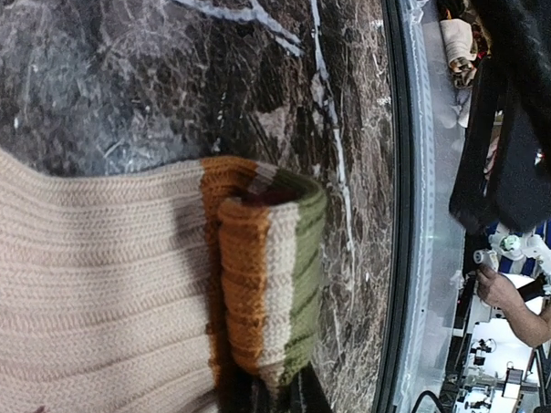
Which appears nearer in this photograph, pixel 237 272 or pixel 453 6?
pixel 237 272

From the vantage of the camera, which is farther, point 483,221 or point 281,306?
point 483,221

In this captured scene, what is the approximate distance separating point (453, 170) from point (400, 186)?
280 mm

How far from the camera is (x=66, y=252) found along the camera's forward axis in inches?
2.00

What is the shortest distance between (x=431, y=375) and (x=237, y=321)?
484 mm

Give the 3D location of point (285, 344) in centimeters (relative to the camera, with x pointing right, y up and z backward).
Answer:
(0.2, -3.4, -7.3)

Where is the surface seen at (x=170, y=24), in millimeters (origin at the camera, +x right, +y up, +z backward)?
(-27, 48, -69)

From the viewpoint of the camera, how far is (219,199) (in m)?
0.078

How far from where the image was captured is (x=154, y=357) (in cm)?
6.4

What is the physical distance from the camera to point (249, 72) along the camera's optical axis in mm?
93

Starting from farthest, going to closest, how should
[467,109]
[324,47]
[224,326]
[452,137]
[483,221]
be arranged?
[467,109]
[452,137]
[324,47]
[483,221]
[224,326]

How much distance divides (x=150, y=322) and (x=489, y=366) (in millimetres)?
3479

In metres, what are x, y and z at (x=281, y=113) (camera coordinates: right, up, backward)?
(0.002, 0.032, -0.106)

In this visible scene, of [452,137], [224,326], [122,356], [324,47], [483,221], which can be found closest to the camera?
[122,356]

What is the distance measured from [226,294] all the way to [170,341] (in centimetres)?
1.8

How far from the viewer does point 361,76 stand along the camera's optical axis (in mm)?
160

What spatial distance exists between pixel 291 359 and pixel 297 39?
0.370 ft

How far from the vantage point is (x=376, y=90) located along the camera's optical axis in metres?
0.177

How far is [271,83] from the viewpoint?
0.101 metres

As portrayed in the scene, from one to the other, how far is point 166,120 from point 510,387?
11.787 feet

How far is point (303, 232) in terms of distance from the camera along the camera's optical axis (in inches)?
2.83

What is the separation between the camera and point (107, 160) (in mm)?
60
